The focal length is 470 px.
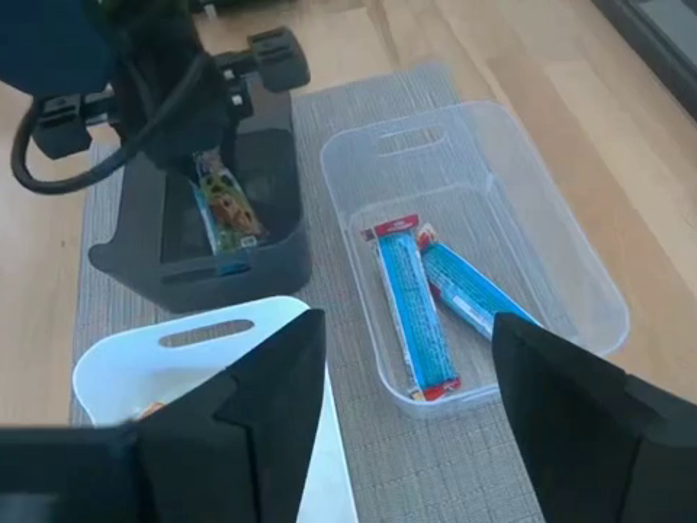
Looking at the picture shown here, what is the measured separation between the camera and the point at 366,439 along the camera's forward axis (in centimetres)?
30.6

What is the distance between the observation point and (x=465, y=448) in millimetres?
296

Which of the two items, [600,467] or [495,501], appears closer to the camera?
[600,467]

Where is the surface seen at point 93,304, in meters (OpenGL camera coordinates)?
(-0.201, -0.034, -0.379)

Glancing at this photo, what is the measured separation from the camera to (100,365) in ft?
0.90

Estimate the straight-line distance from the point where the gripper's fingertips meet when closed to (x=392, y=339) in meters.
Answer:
0.23

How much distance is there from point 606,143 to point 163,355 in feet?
1.31

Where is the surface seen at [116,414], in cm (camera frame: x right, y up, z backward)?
(-13.9, -9.3, -28.8)

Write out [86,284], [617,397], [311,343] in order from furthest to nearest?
[86,284], [311,343], [617,397]

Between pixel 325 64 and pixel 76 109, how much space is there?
0.919ft

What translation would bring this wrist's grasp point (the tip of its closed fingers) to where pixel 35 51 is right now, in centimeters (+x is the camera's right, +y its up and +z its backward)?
(-15.0, 10.9, -9.9)

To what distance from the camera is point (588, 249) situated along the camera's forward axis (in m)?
0.36

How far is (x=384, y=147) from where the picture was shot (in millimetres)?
355

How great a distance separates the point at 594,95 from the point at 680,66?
0.267 feet

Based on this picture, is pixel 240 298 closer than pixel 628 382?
No

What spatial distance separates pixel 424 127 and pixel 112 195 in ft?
0.95

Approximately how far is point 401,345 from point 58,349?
10.19 inches

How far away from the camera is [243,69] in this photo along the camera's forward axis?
12.43 inches

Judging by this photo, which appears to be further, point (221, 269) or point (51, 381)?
point (51, 381)

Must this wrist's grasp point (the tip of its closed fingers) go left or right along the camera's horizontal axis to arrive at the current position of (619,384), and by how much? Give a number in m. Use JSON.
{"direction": "right", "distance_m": 0.026}

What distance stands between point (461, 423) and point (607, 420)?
0.847ft

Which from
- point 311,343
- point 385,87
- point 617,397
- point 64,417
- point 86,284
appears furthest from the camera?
point 385,87

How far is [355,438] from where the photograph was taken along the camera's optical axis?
12.11 inches

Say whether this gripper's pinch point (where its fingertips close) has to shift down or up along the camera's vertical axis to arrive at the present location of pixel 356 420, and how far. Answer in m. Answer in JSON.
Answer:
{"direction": "down", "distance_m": 0.087}

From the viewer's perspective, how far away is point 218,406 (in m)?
0.07

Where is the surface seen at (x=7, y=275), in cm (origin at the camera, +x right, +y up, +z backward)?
(-28.5, -1.2, -40.4)

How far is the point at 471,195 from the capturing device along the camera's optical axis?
39.6cm
